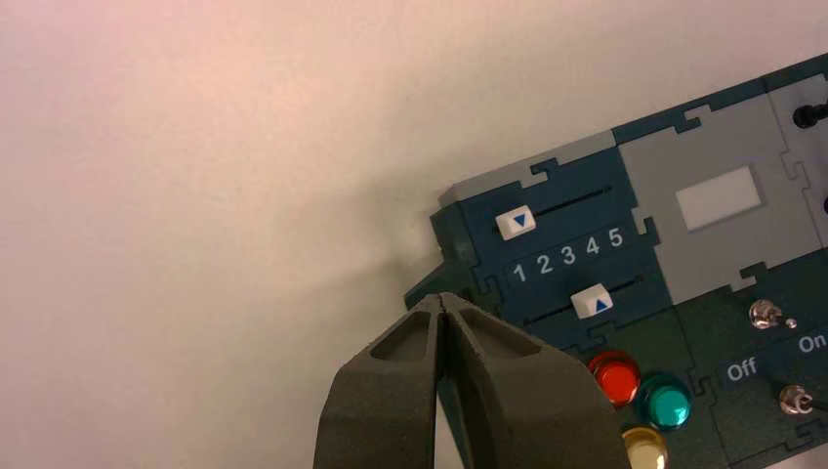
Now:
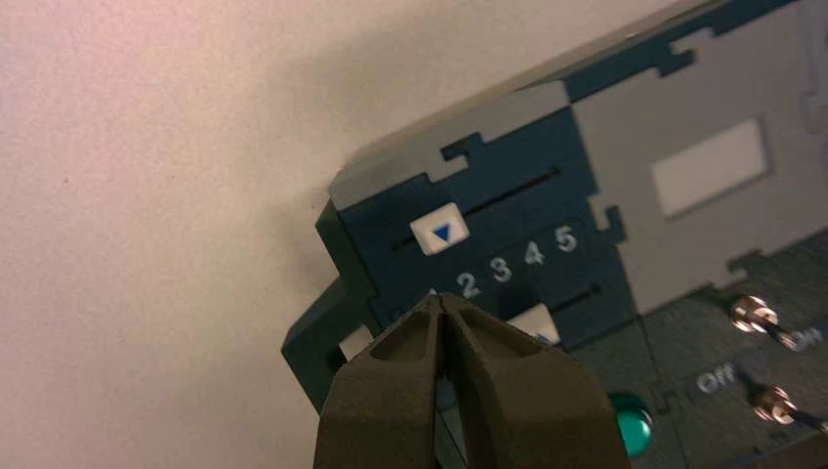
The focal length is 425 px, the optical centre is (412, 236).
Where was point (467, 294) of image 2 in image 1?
[542, 272]
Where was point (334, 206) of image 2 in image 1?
[455, 197]
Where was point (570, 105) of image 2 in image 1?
[617, 145]
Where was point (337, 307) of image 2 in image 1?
[449, 271]
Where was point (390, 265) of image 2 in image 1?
[490, 242]
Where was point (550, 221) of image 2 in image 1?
[604, 223]
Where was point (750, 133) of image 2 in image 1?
[746, 176]
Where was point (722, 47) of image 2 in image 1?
[718, 118]
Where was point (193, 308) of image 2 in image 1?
[307, 297]
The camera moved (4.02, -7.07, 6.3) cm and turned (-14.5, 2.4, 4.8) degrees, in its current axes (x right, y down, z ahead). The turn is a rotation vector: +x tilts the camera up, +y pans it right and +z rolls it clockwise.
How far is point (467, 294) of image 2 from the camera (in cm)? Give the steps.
Same point in image 1: (542, 272)
Lens distortion: small
Without the rotation = (542, 272) rotated by (14.5, -2.4, -4.8) degrees = (522, 154)
Disparity in y = 154 - 294 = -140 px
Pixels from centre = 154 - 236 = -82 px
Depth = (focal length * move down - pixels from centre * move ahead) / disparity = (425 * (-7.07) - (-82) * 6.3) / (-140) = (-3004.75 - (-516.6)) / (-140) = -2488.15 / (-140) = 17.8 cm
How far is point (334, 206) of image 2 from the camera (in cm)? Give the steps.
Same point in image 1: (455, 197)
Lens distortion: small
Without the rotation = (455, 197) rotated by (14.5, -2.4, -4.8) degrees = (431, 81)
Disparity in y = 81 - 206 = -125 px
Pixels from centre = 81 - 236 = -155 px
Depth = (focal length * move down - pixels from centre * move ahead) / disparity = (425 * (-7.07) - (-155) * 6.3) / (-125) = (-3004.75 - (-976.5)) / (-125) = -2028.25 / (-125) = 16.2 cm
